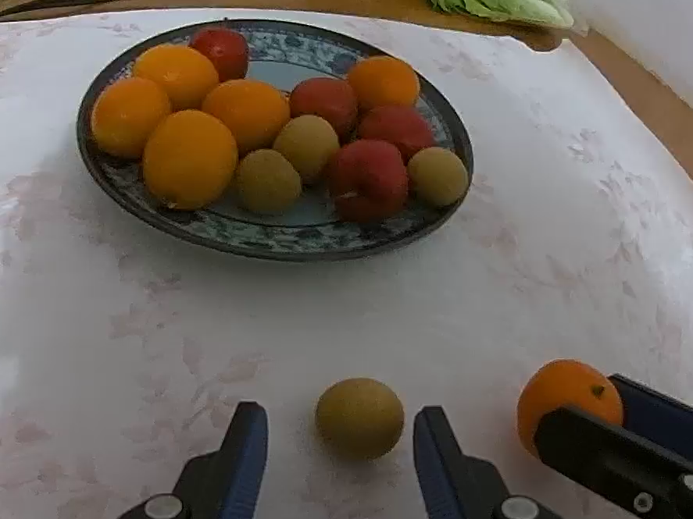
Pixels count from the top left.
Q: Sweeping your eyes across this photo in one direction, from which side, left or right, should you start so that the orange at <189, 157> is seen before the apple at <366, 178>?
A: left
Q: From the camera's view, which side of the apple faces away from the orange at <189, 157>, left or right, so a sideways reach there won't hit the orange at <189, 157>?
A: right
